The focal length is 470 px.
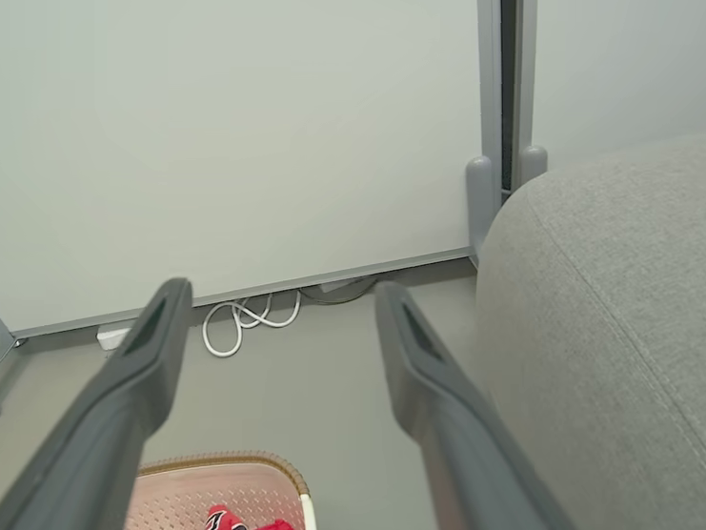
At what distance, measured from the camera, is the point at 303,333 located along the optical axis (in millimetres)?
847

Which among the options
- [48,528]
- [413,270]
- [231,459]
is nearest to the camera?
[48,528]

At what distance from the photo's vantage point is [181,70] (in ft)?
2.069

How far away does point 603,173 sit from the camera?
42.8 centimetres

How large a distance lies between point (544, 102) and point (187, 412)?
72.4 cm

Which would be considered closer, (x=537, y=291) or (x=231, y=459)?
(x=537, y=291)

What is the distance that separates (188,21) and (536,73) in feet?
1.600

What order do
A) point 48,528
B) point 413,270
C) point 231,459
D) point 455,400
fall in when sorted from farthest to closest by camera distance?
point 413,270 → point 231,459 → point 455,400 → point 48,528

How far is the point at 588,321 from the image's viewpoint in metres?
0.322

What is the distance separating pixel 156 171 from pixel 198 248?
15.3 cm

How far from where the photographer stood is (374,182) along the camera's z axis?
2.489ft

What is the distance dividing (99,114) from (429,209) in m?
0.538

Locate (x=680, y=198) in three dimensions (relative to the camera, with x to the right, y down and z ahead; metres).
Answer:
(0.233, -0.047, 0.361)

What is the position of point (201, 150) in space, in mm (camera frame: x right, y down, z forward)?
(-234, -178, 698)

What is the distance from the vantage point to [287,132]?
69.8cm

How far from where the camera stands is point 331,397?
716 mm

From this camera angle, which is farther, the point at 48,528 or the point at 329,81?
the point at 329,81

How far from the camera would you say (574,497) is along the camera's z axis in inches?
12.22

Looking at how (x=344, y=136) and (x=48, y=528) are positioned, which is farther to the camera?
(x=344, y=136)

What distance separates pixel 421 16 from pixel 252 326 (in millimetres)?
583

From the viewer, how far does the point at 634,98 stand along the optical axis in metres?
0.725

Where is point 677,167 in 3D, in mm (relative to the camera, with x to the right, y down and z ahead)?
(255, -77, 398)

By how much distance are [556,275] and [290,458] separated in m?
0.444
